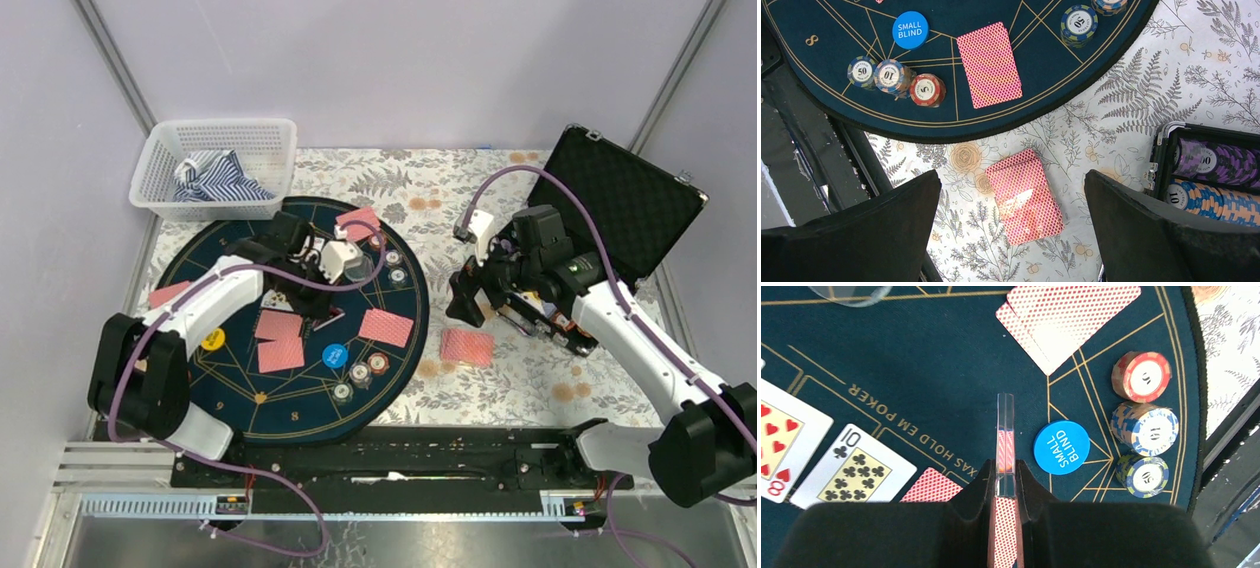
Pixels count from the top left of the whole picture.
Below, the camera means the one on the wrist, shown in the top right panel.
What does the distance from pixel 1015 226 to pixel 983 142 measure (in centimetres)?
10.7

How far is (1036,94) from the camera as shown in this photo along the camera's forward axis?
1.012 feet

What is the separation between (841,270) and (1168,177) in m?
0.27

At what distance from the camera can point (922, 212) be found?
0.12 metres

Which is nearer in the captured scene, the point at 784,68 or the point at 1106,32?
the point at 1106,32

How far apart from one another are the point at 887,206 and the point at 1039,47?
0.27 metres

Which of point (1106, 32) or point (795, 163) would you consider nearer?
point (1106, 32)

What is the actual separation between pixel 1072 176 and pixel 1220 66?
208 mm

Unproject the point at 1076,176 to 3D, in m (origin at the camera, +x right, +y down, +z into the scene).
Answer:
(0.076, 0.039, 0.305)

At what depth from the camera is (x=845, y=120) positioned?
34.4cm

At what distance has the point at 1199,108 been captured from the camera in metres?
0.29

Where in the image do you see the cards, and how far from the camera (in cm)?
(989, 65), 31.6 cm

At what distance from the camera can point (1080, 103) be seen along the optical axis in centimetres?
30.6

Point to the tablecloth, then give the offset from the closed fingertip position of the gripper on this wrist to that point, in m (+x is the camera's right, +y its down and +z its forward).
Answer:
[1126,106], offset (0.134, -0.063, 0.149)

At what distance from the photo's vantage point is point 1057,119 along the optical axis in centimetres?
30.9

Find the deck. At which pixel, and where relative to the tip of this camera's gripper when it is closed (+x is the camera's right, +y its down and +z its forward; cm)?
(1024, 196), offset (1.5, 4.3, 14.4)

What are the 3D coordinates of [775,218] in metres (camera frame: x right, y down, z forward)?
(-0.341, 0.107, 0.361)

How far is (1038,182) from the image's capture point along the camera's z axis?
291 mm

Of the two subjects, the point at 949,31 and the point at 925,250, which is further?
the point at 949,31

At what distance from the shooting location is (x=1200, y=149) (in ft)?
0.80
